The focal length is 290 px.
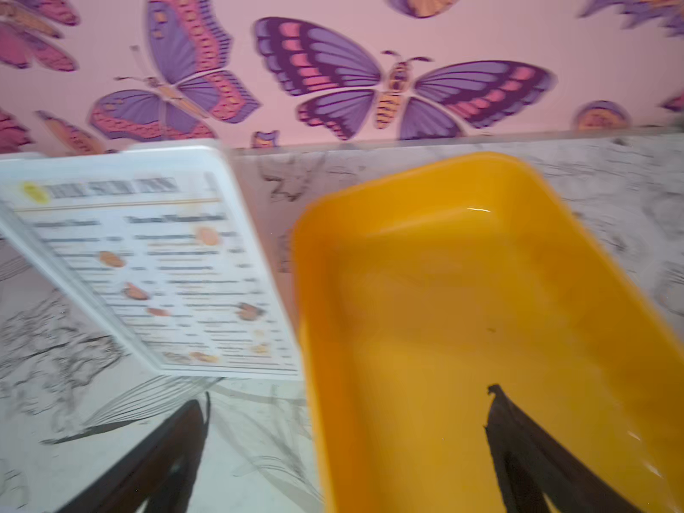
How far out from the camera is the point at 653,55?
0.332 meters

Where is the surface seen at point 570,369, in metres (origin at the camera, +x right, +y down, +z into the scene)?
(0.198, 0.091, 0.249)

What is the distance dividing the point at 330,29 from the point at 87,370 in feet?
1.496

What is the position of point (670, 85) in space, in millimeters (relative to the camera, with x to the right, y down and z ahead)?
(414, -201, 355)

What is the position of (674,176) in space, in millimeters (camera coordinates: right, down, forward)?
(391, -87, 332)

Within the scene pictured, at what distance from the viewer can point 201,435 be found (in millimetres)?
96

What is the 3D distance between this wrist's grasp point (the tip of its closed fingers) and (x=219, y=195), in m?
0.117

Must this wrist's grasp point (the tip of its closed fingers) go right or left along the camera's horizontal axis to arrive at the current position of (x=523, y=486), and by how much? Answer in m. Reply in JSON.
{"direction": "right", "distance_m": 0.049}

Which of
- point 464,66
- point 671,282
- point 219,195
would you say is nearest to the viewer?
point 219,195

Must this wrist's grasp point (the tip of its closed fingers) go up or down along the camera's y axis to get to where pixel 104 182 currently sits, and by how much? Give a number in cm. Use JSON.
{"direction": "up", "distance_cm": 8.6}

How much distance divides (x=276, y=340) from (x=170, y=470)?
0.163 m

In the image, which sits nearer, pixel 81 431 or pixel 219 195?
pixel 219 195

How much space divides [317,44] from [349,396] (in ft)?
1.245

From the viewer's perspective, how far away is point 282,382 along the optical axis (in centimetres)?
28.7

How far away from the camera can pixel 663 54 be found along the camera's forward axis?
33.0 centimetres

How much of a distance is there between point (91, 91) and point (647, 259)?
75.0cm

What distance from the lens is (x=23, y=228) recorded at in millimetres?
181

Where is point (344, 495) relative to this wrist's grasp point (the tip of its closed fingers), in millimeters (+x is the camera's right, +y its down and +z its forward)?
(0, 106, 108)

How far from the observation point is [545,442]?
7.3cm

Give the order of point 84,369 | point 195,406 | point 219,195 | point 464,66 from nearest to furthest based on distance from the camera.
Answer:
point 195,406, point 219,195, point 84,369, point 464,66

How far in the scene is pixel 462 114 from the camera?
16.17 inches

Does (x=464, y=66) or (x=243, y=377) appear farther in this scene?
(x=464, y=66)

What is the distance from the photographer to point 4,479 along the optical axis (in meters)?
0.279

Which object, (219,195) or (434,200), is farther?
(434,200)

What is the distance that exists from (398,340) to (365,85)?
314 millimetres

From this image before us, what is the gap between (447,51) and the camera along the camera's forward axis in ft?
1.144

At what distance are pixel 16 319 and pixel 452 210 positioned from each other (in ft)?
1.807
